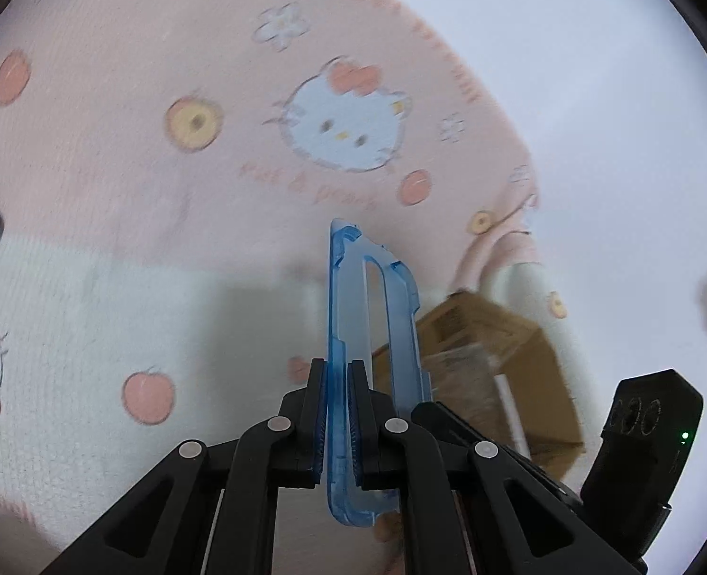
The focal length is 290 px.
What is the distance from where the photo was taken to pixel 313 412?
82 millimetres

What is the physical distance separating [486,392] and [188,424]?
0.279 metres

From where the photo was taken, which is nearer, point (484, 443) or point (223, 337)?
point (484, 443)

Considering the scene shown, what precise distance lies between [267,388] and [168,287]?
0.529 ft

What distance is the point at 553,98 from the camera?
47.8cm

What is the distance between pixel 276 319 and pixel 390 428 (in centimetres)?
30.3

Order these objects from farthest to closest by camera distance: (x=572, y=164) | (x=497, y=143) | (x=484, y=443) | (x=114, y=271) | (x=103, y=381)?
(x=572, y=164) > (x=497, y=143) > (x=114, y=271) > (x=103, y=381) > (x=484, y=443)

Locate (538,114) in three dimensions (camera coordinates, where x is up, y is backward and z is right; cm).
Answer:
(41.9, -50.0, 44.9)

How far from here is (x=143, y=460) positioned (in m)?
0.172

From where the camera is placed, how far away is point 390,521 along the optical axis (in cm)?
27.1

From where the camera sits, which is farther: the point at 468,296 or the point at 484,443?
the point at 468,296

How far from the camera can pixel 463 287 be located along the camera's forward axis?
589 mm

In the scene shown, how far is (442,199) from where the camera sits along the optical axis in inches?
19.62

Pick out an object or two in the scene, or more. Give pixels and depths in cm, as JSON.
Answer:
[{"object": "pink cartoon-print cloth", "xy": [205, 191], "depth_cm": 29.1}, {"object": "translucent blue phone case", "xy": [348, 301], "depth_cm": 13.8}]

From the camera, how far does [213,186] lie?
0.294m

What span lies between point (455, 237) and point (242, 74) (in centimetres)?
49.2

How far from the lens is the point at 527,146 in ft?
1.726

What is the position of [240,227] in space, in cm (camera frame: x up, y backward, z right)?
(7.6, -34.0, -14.1)
